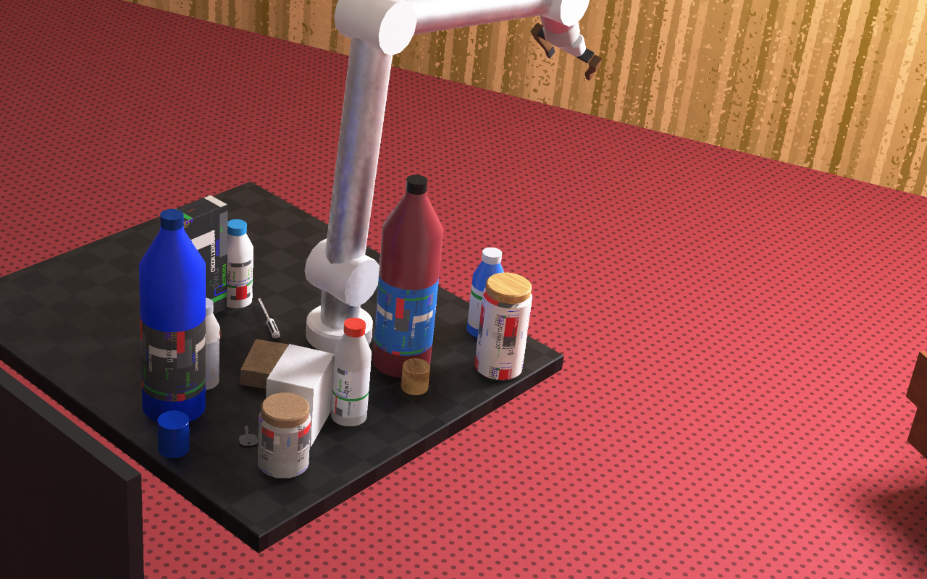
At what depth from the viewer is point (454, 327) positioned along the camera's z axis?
2.349 metres

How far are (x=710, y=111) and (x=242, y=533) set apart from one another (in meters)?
3.223

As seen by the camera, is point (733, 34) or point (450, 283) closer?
point (450, 283)

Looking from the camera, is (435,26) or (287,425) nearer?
(287,425)

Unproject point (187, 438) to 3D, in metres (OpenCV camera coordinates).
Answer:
(-0.373, 0.202, 2.011)

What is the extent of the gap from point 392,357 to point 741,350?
5.980ft

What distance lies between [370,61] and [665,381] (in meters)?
1.828

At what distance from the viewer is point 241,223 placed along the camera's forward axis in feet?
7.513

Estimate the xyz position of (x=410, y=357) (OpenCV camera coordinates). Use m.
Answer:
(-0.078, 0.101, 2.202)

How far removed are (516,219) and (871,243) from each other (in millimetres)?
1056

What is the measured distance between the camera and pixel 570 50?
240.3 centimetres

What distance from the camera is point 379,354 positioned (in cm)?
221.7

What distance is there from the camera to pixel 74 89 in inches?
188.04

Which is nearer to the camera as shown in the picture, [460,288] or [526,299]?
[526,299]

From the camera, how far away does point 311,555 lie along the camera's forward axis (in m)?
3.026

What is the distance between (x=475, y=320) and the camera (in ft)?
7.605

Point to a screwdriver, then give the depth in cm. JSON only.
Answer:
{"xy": [270, 323], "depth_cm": 228.6}

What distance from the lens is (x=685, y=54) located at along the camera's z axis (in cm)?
475.8
